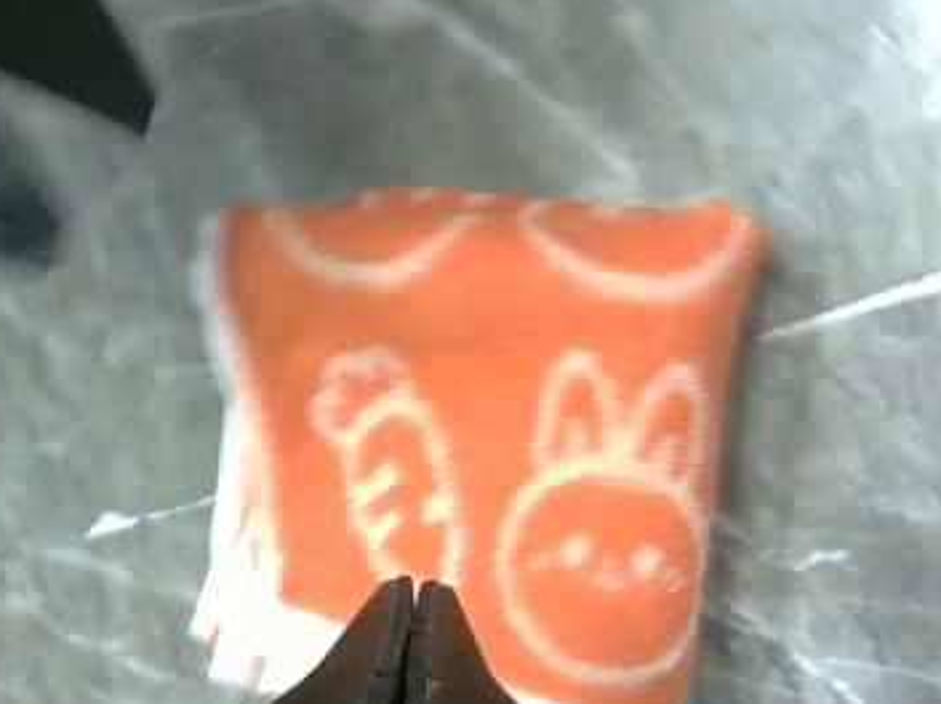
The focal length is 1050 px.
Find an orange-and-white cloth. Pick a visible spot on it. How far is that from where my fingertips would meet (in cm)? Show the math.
Where the fingertips would meet: pixel (414, 610), depth ≈ 14.9 cm
Orange-and-white cloth: pixel (475, 385), depth ≈ 22.9 cm
Forward = object depth - fingertip depth = 22.9 - 14.9 = 8.0 cm
Right of the fingertips ≈ 1.1 cm
Down from the fingertips ≈ -3.9 cm
Straight-line distance = √(forward² + right² + down²) = √(8.0² + 1.1² + (-3.9)²) = 9.0 cm
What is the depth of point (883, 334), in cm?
23.3
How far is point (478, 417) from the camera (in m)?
0.230
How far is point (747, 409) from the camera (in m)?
0.248
